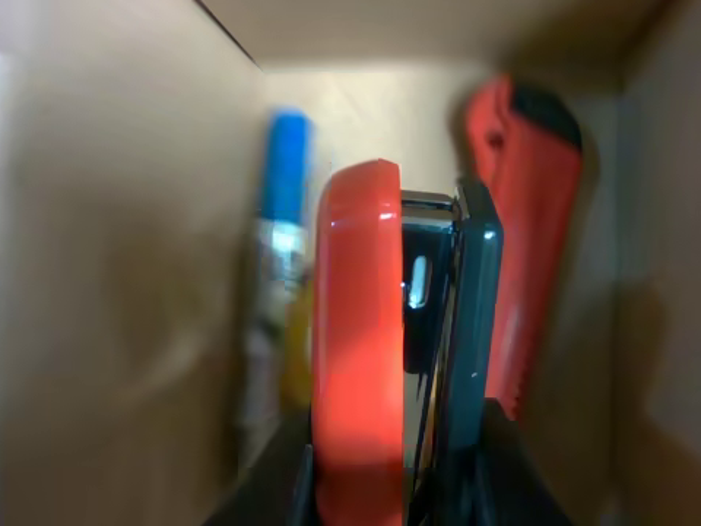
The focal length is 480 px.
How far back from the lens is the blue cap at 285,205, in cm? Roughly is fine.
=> 16 centimeters.
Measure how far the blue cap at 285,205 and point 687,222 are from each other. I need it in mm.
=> 119 millimeters.
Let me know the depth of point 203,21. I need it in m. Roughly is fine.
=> 0.15 meters.
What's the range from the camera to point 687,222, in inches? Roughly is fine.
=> 5 inches.
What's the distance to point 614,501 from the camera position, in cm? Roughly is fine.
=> 15 centimeters.
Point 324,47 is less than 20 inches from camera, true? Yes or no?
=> Yes.
